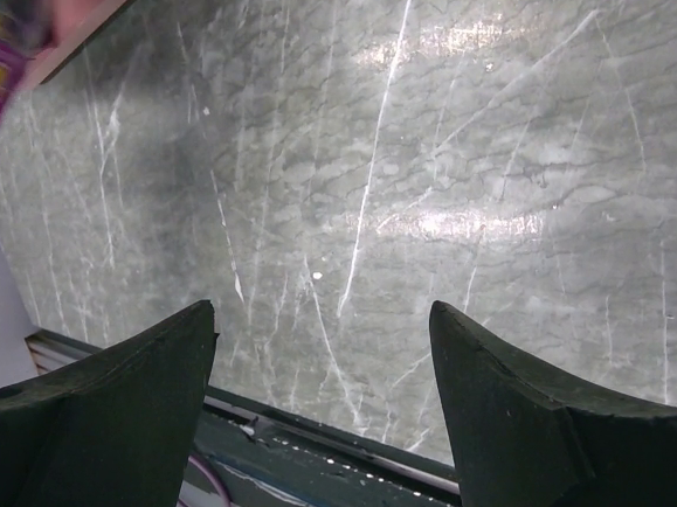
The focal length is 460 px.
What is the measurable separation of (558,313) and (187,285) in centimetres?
31.2

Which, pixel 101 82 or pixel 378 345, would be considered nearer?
pixel 378 345

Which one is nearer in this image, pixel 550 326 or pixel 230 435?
pixel 550 326

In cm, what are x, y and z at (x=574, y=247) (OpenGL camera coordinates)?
(11.4, 0.3, -22.1)

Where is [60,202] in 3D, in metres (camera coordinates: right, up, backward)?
(-0.312, 0.057, -0.510)

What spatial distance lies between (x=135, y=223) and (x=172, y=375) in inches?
14.32

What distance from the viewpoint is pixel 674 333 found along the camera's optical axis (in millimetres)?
208

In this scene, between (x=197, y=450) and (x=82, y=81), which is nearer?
(x=82, y=81)

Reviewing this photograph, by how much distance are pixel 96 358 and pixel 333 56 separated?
0.216 m

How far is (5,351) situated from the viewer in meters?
0.706

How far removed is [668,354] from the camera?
0.213m

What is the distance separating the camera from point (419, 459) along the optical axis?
1.085 ft

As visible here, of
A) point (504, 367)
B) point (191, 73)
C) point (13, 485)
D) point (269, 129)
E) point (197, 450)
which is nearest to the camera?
point (13, 485)

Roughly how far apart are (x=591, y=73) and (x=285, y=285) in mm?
234

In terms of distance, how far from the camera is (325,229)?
30.5cm

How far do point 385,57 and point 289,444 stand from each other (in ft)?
1.093

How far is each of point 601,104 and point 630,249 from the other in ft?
0.217

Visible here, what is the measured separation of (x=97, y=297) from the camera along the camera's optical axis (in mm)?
538

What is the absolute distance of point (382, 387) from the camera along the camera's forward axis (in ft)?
1.065

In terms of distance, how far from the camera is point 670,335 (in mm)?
210

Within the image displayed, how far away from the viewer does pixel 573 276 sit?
0.740 feet

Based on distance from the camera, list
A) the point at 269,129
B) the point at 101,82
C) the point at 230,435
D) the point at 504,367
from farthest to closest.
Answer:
the point at 230,435
the point at 101,82
the point at 269,129
the point at 504,367

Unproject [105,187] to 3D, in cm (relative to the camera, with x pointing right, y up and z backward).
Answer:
(-22.6, 6.4, -44.3)
